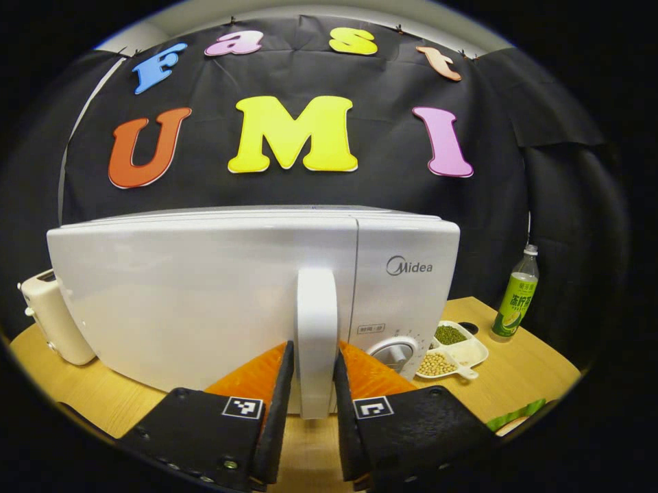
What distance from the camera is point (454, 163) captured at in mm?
525

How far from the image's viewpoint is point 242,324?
0.12 m

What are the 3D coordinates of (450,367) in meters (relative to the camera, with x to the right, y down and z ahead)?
(0.188, 0.203, 0.245)

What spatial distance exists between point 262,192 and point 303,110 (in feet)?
0.98

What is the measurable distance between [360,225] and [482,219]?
65.4 cm

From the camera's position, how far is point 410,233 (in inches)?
4.90

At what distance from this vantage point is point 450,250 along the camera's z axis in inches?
5.16

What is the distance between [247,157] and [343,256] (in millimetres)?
517

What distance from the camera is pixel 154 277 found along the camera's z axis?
11.2 cm

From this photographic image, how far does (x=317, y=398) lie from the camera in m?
0.12

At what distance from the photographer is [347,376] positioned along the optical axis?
9.5 cm

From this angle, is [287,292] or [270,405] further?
[287,292]

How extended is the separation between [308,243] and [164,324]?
0.424 ft

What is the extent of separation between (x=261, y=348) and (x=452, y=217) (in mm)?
613

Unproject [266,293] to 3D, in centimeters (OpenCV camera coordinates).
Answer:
(-3.7, 3.1, 12.2)

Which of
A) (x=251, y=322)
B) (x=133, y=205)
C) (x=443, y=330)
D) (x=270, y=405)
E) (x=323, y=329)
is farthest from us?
(x=133, y=205)

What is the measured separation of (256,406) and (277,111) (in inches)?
26.63

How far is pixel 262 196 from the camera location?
1.715 feet

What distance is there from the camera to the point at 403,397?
66 millimetres

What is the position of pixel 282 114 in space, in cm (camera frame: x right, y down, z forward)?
(-12.1, -42.1, 50.1)

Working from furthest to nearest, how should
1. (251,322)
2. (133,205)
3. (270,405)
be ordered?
(133,205)
(251,322)
(270,405)

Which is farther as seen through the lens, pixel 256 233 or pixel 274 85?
pixel 274 85
